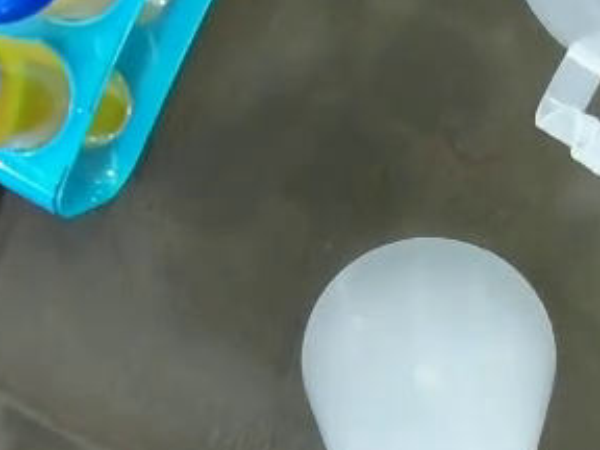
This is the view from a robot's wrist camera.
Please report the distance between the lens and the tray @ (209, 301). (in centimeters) 26.4 cm
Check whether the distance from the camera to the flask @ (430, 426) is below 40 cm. Yes
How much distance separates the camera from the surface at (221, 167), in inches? 10.0 in
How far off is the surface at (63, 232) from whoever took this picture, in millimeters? 267 mm
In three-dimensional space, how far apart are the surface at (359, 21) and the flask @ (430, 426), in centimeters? 13.3 cm
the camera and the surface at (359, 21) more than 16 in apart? No
